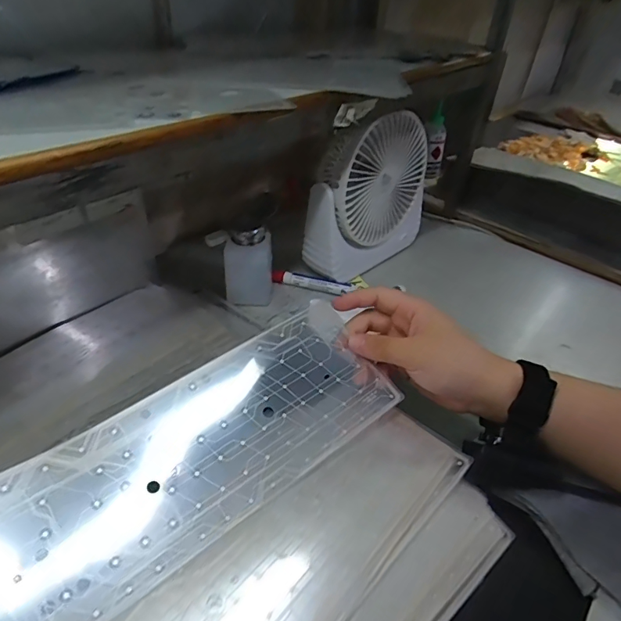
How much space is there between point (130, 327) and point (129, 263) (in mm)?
95

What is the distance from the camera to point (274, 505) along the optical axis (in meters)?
0.307

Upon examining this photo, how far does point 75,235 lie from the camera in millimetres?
456

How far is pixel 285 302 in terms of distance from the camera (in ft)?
1.830

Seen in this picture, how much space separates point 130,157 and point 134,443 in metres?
0.193

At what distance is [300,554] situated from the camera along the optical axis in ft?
0.942

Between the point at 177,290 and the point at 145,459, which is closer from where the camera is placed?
the point at 145,459

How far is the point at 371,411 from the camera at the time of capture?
0.357 m

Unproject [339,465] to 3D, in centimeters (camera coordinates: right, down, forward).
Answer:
(2.2, 11.7, 33.0)

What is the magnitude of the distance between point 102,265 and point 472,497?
439 mm

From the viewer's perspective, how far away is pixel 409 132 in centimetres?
54.2

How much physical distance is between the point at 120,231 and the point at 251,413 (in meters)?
0.287

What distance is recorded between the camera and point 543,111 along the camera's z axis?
157.6cm

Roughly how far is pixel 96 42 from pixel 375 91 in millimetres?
375

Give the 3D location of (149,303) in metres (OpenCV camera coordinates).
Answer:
(-0.188, -0.009, 0.510)

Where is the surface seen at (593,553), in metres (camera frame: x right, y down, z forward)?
(0.207, 0.178, 0.320)

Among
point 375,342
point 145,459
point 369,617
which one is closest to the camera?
point 369,617

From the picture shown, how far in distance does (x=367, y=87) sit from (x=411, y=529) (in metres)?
0.356

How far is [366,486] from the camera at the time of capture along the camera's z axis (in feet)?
1.062

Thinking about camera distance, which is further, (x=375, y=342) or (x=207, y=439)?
(x=375, y=342)

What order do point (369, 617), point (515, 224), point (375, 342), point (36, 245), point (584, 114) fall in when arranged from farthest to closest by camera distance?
1. point (584, 114)
2. point (515, 224)
3. point (36, 245)
4. point (375, 342)
5. point (369, 617)

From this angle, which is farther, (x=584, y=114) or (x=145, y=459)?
(x=584, y=114)

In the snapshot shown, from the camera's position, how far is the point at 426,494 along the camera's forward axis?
327 mm
